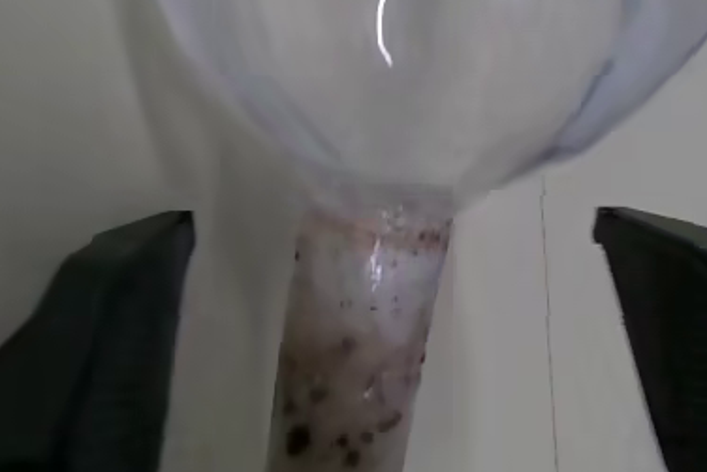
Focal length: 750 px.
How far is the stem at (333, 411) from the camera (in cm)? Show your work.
Actual span ~ 1.8 cm
Edges: (273, 402), (411, 423)
Span in pixels = sqrt((411 - 273)**2 + (423 - 402)**2) = 140 px
Distance = focal length * actual span / span in pixels = 750 * 1.8 / 140 = 9.6 cm
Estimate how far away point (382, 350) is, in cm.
9.0
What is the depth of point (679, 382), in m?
0.081
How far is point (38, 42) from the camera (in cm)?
9.1
